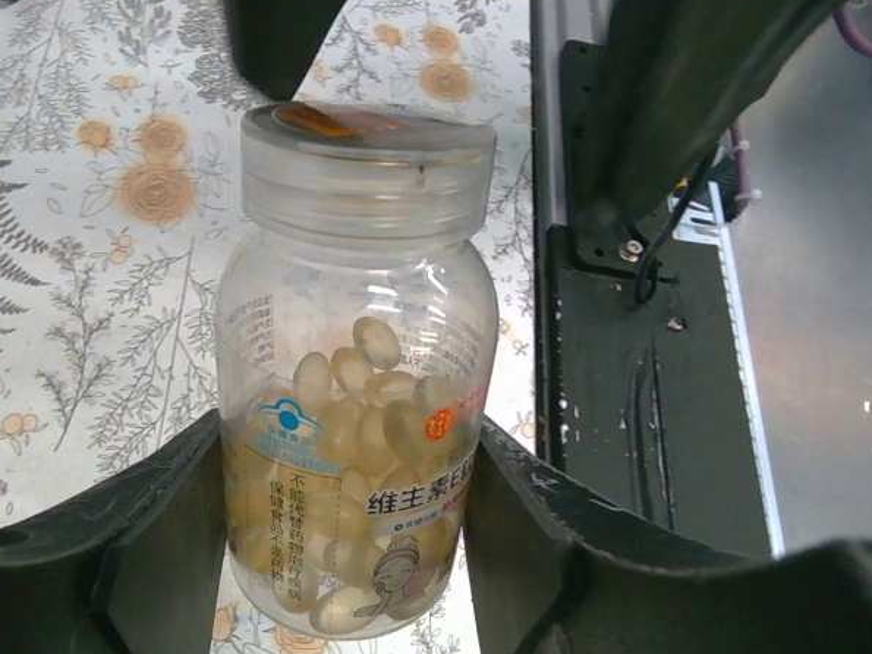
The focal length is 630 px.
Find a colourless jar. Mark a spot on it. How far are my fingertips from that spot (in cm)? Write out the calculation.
Where the fingertips would meet: at (345, 425), depth: about 14.9 cm
Colourless jar: at (358, 305), depth: about 9.1 cm
Forward = object depth - fingertip depth = 9.1 - 14.9 = -5.8 cm
Right of the fingertips: about 0.3 cm
Down from the fingertips: about -2.4 cm
Total distance = sqrt(forward^2 + right^2 + down^2) = sqrt((-5.8)^2 + 0.3^2 + (-2.4)^2) = 6.3 cm
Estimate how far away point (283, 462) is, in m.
0.104
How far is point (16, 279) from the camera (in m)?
0.337
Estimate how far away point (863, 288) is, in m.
0.435
